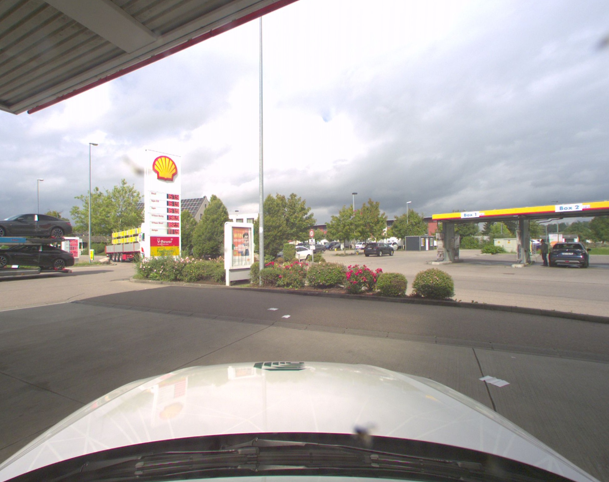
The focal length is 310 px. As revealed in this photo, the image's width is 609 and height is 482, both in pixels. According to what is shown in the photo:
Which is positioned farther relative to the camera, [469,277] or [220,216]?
[220,216]

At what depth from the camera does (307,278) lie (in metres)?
11.0

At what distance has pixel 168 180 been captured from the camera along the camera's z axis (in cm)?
1712

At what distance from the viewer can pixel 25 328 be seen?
18.9 ft

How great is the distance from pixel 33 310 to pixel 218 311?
5175mm

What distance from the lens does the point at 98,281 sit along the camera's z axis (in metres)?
15.2

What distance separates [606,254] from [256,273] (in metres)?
35.8

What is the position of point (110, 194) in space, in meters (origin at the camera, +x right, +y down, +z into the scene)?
(-38.22, -8.96, 57.19)

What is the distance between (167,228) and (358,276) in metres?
12.4

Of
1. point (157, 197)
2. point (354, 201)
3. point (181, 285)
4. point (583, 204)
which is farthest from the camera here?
point (354, 201)

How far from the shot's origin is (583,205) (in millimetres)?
18903

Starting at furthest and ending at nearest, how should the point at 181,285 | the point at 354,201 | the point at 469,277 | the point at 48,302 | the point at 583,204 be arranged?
the point at 354,201, the point at 583,204, the point at 469,277, the point at 181,285, the point at 48,302

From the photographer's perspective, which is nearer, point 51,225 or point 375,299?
point 375,299

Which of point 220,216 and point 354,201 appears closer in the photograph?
point 220,216

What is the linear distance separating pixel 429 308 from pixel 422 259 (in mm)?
24084

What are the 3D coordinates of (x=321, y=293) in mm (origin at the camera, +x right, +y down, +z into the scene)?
(497, 1633, 9830)

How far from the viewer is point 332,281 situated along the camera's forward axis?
10.4 meters

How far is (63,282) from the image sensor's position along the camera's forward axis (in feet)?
48.5

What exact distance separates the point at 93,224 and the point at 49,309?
232 feet

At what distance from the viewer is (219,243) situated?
3218cm

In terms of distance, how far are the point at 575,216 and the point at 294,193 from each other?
891 inches

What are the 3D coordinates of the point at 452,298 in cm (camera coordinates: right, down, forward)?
(448, 176, 1000)

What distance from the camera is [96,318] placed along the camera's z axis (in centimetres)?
676
